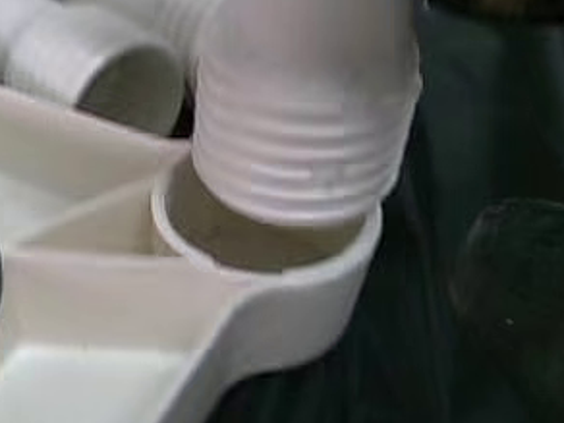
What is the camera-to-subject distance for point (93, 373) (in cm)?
17.8

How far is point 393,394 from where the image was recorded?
0.214 meters

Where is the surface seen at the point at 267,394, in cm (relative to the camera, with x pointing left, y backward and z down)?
(0.4, -21.1, 4.9)

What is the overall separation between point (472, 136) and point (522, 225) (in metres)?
0.235

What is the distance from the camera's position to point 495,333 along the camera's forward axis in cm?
9.7

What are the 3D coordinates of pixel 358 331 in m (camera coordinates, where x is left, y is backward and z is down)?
(-0.021, -0.231, 0.034)

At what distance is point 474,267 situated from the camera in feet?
0.335

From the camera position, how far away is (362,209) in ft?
0.625

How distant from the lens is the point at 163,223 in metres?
0.198

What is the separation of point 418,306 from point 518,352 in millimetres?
149

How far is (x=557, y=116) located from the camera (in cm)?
34.4

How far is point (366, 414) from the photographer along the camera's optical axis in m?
0.209

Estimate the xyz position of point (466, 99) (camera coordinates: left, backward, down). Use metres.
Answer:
(-0.077, -0.347, -0.048)

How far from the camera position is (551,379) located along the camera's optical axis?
8.6 centimetres
